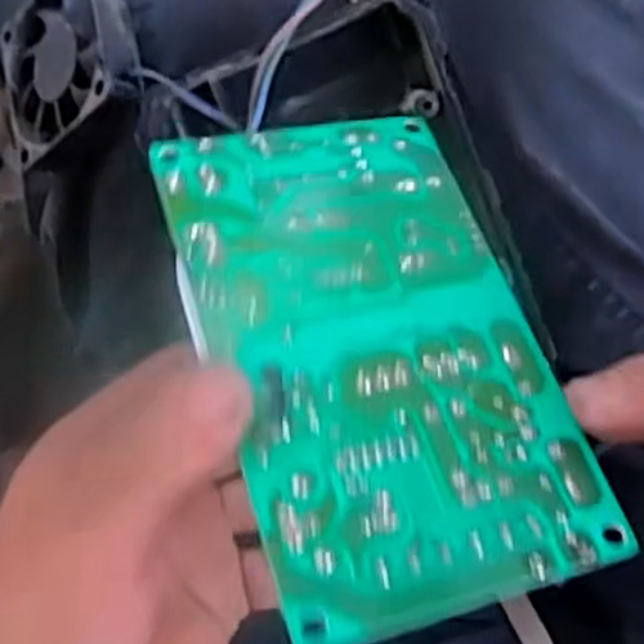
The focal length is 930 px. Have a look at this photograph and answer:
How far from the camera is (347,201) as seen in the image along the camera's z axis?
26.8 centimetres

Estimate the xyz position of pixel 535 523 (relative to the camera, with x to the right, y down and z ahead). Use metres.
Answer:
(0.051, 0.048, 0.217)

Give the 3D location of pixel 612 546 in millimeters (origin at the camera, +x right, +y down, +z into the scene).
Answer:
(69, 54, 217)

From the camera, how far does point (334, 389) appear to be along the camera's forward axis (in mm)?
232

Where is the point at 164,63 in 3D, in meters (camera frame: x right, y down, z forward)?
(-0.054, -0.089, 0.326)

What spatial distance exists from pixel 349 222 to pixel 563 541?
106mm

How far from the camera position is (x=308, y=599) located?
201 mm

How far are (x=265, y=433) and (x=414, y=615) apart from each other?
0.178 feet

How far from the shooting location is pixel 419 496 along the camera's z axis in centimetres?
21.8

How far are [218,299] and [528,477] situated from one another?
0.091m

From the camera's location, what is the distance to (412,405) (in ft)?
0.762

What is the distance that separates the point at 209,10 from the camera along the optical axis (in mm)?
328

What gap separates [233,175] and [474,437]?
0.335 feet

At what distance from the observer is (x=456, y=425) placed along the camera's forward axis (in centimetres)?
23.0

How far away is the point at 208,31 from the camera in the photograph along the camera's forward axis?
32.6 cm

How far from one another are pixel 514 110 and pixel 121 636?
204 mm

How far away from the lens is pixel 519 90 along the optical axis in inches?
12.18

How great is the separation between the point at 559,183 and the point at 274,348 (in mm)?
130
